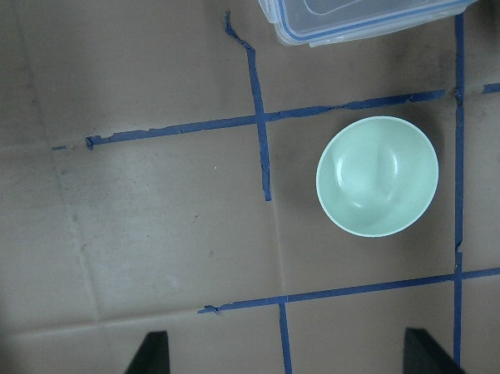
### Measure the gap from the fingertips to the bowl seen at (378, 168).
approx 13.8 inches

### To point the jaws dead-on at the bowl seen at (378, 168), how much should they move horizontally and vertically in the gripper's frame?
right 5.4 inches, then up 2.6 inches

